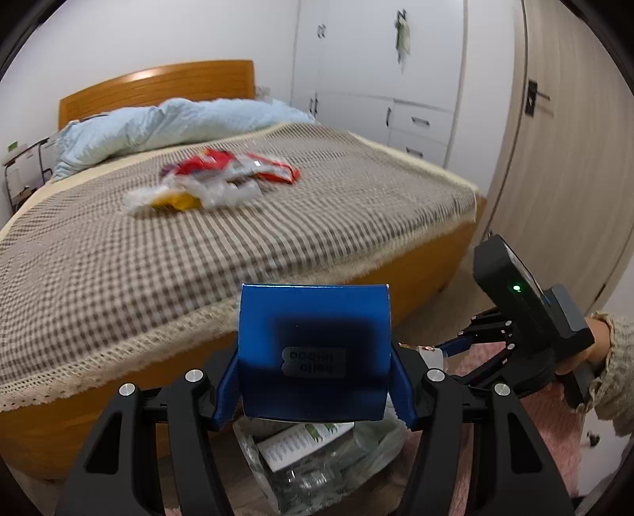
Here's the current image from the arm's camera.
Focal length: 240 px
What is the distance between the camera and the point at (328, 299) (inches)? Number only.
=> 3.8
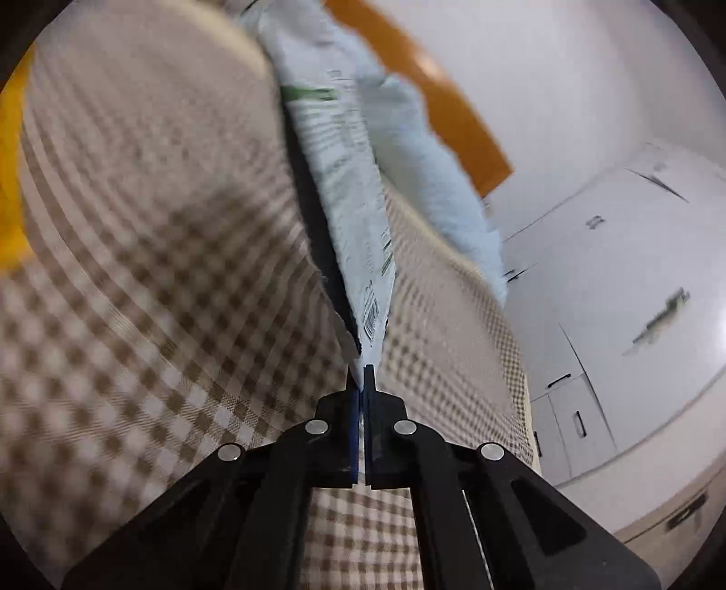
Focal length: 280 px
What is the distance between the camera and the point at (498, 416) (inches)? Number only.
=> 14.3
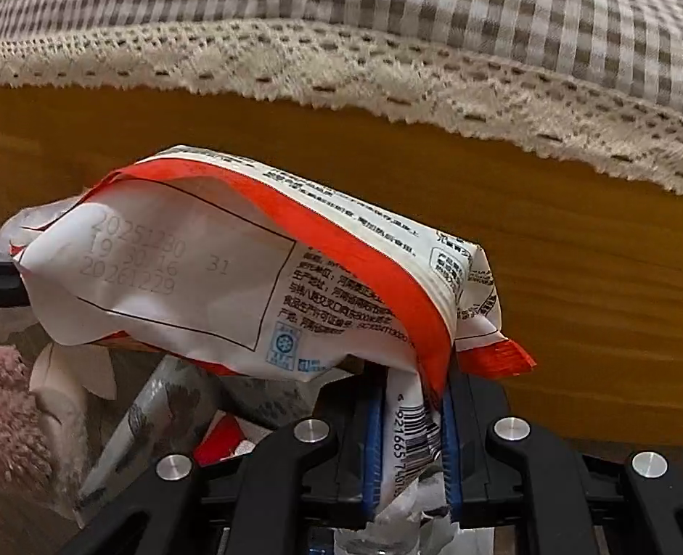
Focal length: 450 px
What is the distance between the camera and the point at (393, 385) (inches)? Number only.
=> 3.6
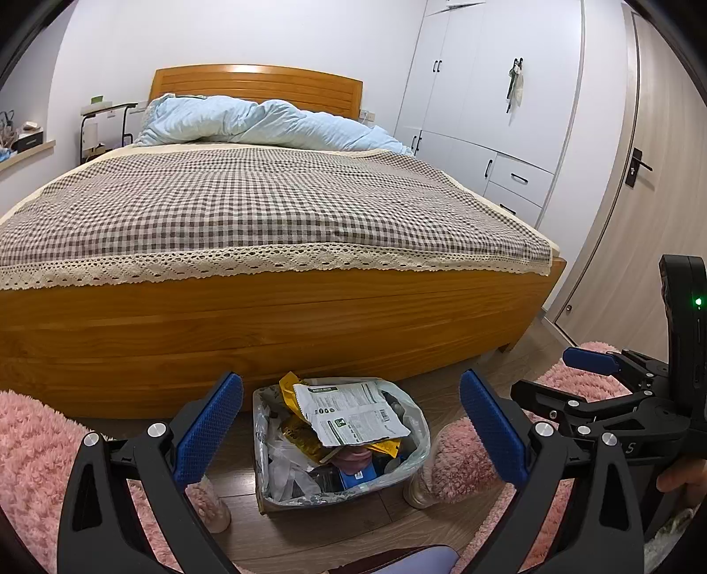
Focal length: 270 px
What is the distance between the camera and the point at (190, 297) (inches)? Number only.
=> 12.0
